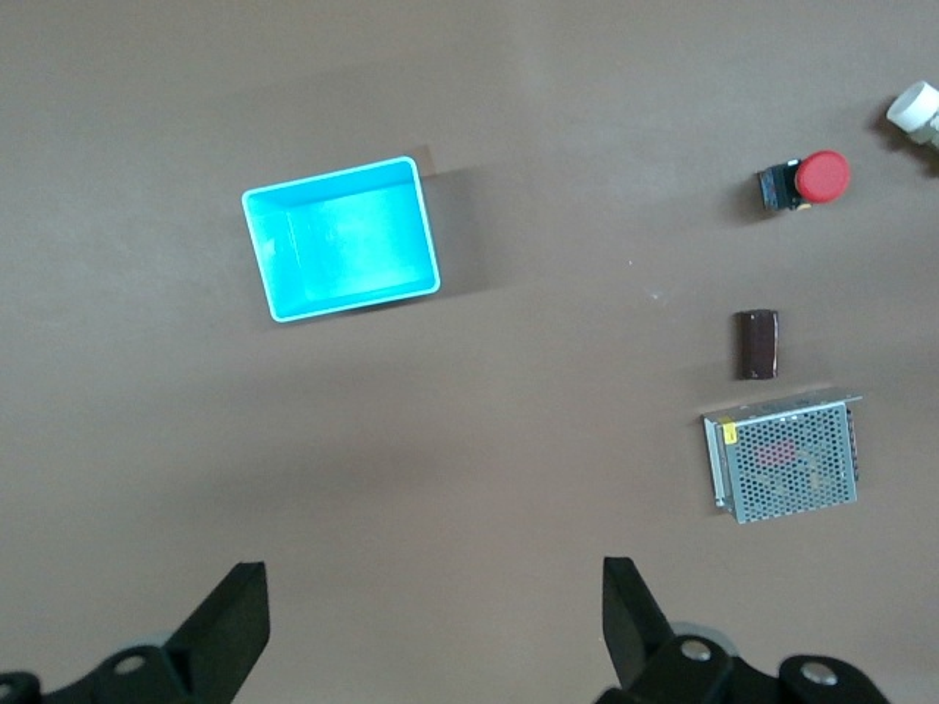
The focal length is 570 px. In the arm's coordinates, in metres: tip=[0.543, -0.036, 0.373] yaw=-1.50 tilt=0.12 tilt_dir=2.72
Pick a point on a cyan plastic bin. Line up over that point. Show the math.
Cyan plastic bin: at (342, 238)
Where the gripper would land: (486, 345)
Gap right in the picture ≈ -0.131 m
Gap up in the picture ≈ 0.103 m
Picture right, in the arm's axes = (cos(yaw), sin(yaw)) = (cos(-1.50), sin(-1.50)) = (0.071, -0.997)
Picture up, in the arm's axes = (-sin(yaw), cos(yaw)) = (0.997, 0.071)
Move = gap right · picture right + gap up · picture up = -0.131 · (0.071, -0.997) + 0.103 · (0.997, 0.071) = (0.093, 0.138) m
New position = tip + move = (0.543, -0.036) + (0.093, 0.138) = (0.636, 0.102) m
Distance to move = √(0.093² + 0.138²) = 0.166 m
Already lined up (within 0.02 m)? 0.166 ≥ 0.02, so no
